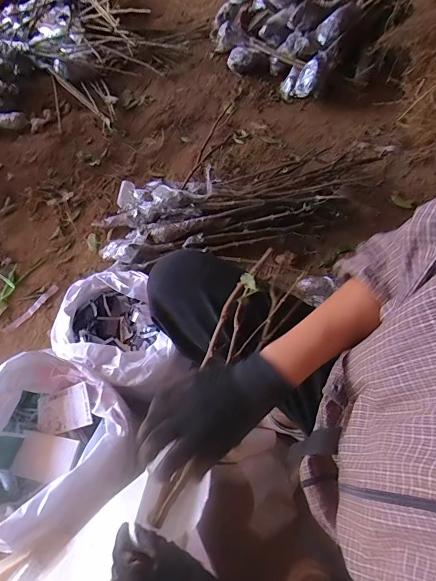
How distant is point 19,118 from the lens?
1300 mm

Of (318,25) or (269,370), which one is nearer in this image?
(269,370)

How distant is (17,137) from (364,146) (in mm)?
1179

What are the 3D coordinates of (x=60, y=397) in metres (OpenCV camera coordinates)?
(-0.297, 0.203, 0.699)

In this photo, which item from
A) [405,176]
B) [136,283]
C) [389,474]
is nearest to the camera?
[389,474]

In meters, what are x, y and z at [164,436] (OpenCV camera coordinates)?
(-0.055, 0.150, 0.379)

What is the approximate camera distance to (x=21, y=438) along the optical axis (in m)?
0.677

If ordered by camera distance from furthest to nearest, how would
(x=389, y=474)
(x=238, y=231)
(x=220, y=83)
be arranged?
(x=220, y=83)
(x=238, y=231)
(x=389, y=474)

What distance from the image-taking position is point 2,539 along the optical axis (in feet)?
1.817

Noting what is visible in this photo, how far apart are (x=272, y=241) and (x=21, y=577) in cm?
87.0

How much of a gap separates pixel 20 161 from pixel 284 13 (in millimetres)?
1077

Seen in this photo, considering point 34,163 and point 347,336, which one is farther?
point 34,163

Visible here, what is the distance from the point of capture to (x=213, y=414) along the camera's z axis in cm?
38.9

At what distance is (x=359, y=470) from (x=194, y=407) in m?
0.165

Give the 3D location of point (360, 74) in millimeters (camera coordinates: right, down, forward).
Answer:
(562, -850, 1456)

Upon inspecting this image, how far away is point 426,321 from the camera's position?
28.3 centimetres

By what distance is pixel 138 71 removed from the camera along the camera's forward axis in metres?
1.368

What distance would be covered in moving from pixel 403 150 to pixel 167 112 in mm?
799

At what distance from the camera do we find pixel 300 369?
41.1 cm

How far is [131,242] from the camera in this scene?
3.368ft

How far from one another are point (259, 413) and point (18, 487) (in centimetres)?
54.2

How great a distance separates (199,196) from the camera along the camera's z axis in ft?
3.284

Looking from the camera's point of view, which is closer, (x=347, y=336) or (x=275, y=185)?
(x=347, y=336)
